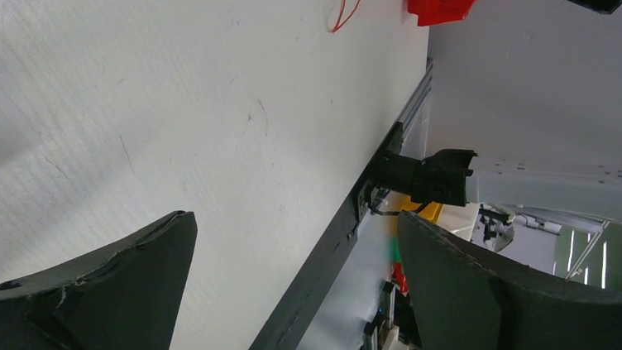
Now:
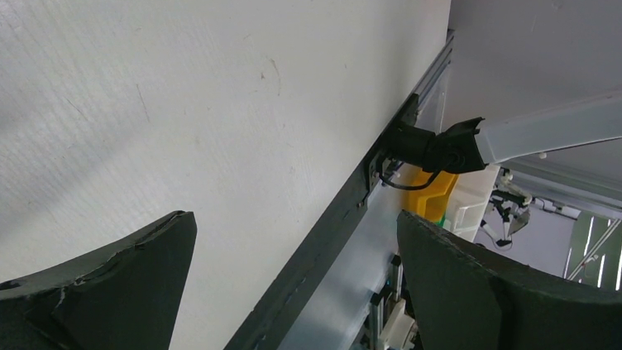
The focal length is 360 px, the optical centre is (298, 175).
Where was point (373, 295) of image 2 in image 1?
[366, 325]
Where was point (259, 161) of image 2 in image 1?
[248, 203]
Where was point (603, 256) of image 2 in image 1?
[586, 269]
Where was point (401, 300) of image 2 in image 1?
[394, 327]
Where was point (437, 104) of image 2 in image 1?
[420, 130]
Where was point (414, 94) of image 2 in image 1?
[398, 123]
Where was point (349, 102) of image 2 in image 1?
[336, 135]
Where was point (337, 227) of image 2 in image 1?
[328, 261]
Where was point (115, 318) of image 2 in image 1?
on the gripper
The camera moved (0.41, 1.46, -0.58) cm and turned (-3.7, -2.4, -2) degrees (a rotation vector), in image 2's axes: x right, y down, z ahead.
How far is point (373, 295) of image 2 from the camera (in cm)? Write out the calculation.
In image 1: (366, 325)
Lens distortion: small
With the camera's turn undone = (366, 325) rotated by (3.7, 2.4, 2) degrees = (375, 302)
Disparity in y = 302 - 295 = 7 px, too small to triangulate
Depth ≈ 92.5 cm
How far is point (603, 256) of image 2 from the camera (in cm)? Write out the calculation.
In image 1: (586, 269)
Lens distortion: small
With the camera's turn undone = (586, 269) rotated by (3.7, 2.4, 2) degrees = (604, 258)
Disparity in y = 258 - 256 = 2 px, too small to triangulate
Depth ≈ 329.7 cm
